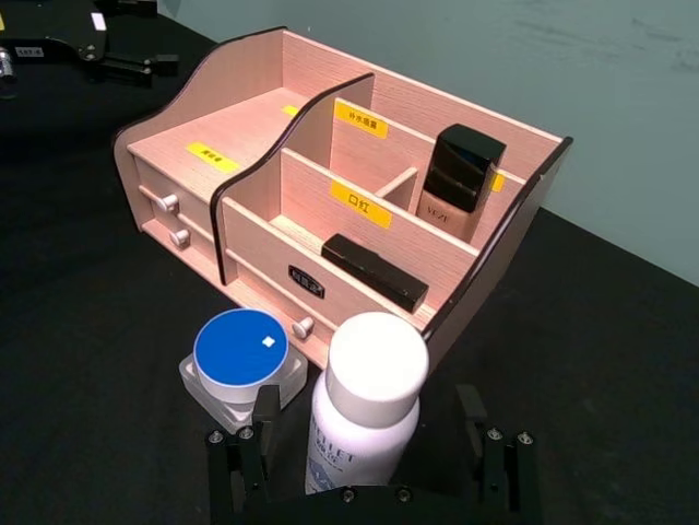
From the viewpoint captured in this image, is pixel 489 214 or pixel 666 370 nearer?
pixel 489 214

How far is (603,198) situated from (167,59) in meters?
0.444

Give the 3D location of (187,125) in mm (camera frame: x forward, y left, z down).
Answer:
(361, 134, -116)

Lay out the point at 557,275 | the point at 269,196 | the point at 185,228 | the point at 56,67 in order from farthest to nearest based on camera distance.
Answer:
1. the point at 56,67
2. the point at 557,275
3. the point at 185,228
4. the point at 269,196

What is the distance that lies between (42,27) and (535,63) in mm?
440

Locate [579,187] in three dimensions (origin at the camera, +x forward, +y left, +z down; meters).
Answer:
(0.455, -0.248, -0.080)

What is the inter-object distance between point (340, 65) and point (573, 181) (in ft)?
0.900

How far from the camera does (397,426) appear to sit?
0.156m

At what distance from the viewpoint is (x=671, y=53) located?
0.353 meters

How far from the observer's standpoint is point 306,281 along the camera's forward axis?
27.0 centimetres

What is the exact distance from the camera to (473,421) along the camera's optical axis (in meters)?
0.145

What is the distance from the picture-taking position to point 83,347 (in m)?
0.297

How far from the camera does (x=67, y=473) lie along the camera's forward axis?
0.242 meters

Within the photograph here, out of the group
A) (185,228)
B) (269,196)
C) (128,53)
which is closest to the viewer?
(269,196)

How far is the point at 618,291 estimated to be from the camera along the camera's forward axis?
15.37 inches

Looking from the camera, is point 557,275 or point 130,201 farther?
point 557,275

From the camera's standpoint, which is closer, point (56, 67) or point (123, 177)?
point (123, 177)

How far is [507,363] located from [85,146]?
48.0 cm

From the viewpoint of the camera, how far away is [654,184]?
40.7 centimetres

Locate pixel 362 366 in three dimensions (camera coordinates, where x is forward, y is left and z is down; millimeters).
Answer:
(145, -5, 35)

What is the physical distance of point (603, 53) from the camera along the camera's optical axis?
0.383 metres

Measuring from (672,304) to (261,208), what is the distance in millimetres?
372

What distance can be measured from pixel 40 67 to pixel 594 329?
0.754 m
